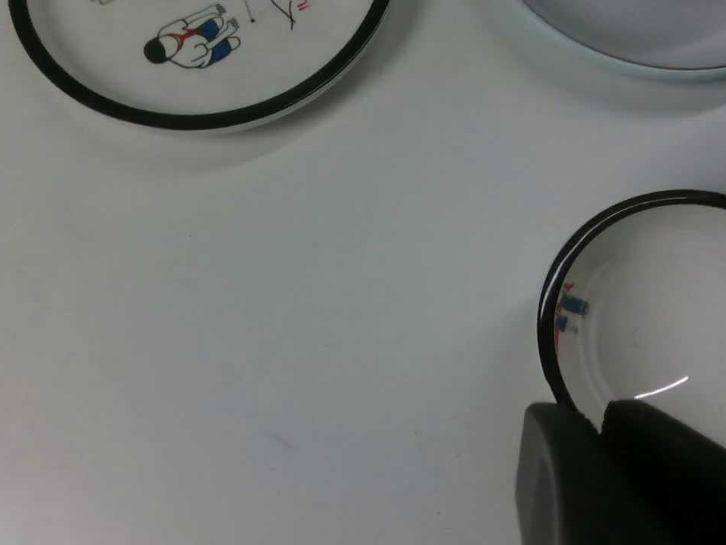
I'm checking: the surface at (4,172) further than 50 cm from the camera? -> no
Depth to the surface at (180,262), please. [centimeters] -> ~30.6 cm
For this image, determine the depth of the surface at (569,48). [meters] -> ~0.328 m
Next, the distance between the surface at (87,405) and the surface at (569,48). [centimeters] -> ~27.1 cm
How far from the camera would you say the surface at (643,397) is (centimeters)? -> ~28.9 cm
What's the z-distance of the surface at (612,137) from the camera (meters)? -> ~0.330 m
